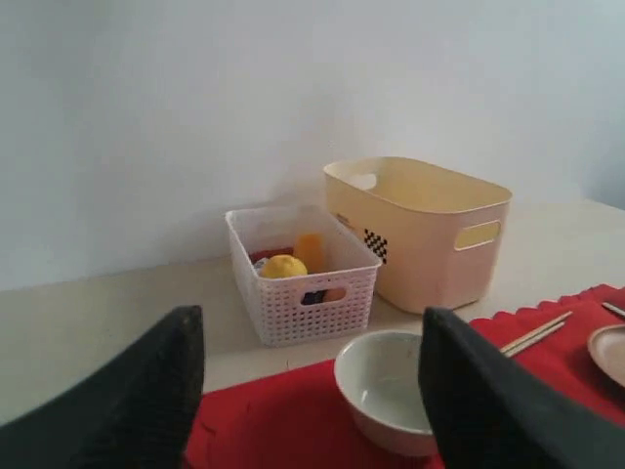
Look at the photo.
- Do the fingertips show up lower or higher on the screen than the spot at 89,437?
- Higher.
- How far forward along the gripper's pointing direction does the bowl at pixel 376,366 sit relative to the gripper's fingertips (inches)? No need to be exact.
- Around 11 in.
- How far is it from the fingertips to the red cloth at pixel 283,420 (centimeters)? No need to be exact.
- Around 33 cm.
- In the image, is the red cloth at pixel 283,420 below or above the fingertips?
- Below.
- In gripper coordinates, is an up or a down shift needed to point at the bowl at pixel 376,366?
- Down.
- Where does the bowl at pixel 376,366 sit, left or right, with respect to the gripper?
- Right.
